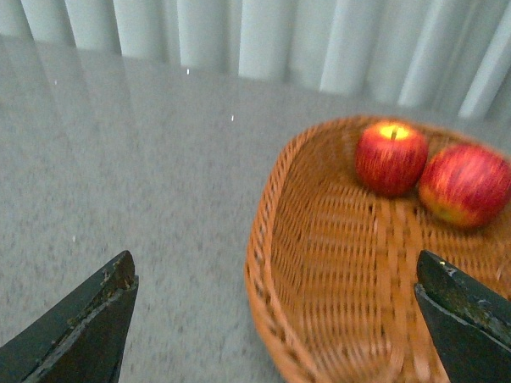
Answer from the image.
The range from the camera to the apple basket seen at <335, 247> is 0.298 m.
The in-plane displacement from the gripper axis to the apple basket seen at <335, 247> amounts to 0.076 m right and 0.128 m down.
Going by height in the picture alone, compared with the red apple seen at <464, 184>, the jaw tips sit lower.
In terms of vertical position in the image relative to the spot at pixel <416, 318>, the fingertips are further up.
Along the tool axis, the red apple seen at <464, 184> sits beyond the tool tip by 0.164 m.
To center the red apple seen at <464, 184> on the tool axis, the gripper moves 0.179 m right and 0.070 m down.
